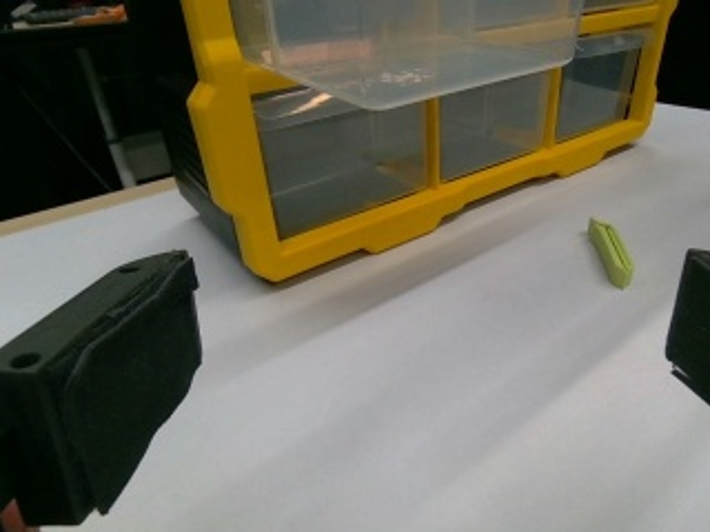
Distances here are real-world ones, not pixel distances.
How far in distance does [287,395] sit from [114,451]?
147 millimetres

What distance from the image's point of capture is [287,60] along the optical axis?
19.0 centimetres

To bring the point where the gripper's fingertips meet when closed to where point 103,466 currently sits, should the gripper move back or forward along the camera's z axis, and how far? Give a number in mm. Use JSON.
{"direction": "back", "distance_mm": 44}

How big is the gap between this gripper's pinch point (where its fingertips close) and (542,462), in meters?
0.10

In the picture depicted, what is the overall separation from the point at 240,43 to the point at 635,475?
238 millimetres

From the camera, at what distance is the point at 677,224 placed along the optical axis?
0.31 meters

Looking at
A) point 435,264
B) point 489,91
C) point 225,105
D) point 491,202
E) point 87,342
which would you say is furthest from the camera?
point 491,202

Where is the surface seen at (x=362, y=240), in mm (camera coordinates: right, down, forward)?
(5, -16, 298)

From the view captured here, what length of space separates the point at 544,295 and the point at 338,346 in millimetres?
115

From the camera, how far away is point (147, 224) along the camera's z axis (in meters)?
0.38

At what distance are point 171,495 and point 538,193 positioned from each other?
317 mm

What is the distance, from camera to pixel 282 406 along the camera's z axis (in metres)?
0.21

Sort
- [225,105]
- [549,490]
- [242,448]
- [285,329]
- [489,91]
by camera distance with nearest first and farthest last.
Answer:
[549,490]
[242,448]
[225,105]
[285,329]
[489,91]

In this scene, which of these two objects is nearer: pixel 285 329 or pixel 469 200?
pixel 285 329

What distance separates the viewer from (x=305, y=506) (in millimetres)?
166

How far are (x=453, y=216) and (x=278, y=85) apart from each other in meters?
0.16

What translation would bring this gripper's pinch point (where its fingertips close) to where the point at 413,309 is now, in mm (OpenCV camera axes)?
(11, 21, 145)

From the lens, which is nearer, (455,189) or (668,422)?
(668,422)

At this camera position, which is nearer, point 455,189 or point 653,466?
point 653,466

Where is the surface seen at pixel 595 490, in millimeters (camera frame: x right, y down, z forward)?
(82, 77, 157)

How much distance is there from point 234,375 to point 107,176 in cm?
170.3

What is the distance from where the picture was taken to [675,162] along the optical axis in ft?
1.31

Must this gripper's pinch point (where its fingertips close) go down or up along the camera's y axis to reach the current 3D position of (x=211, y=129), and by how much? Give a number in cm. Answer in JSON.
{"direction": "up", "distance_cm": 6.3}

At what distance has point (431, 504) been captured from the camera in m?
0.16

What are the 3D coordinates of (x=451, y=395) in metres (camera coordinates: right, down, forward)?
(0.041, 0.055, 0.201)

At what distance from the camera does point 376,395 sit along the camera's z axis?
20.6 cm

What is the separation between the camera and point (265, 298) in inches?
10.96
